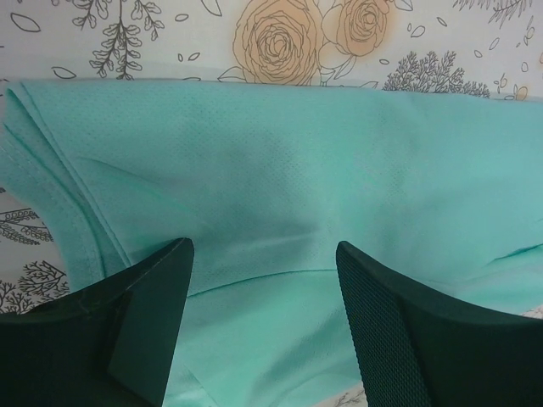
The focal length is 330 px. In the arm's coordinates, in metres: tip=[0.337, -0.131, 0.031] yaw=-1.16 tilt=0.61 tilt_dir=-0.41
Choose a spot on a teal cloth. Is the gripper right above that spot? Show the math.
Teal cloth: at (268, 174)
Going straight down, the gripper lands at: (252, 236)
Error right in the picture ~ 0.008 m
Error up in the picture ~ 0.030 m
Picture right, in the arm's axes = (cos(yaw), sin(yaw)) = (cos(-1.16), sin(-1.16)) = (0.399, -0.917)
Picture up, in the arm's axes = (-sin(yaw), cos(yaw)) = (0.917, 0.399)
Move = error right * picture right + error up * picture up = 0.008 * (0.399, -0.917) + 0.030 * (0.917, 0.399) = (0.031, 0.005) m
New position = tip + move = (0.337, -0.131) + (0.031, 0.005) = (0.368, -0.126) m
Distance to move = sqrt(0.031**2 + 0.005**2) = 0.031 m
Lined up (within 0.02 m)? 0.031 >= 0.02, so no
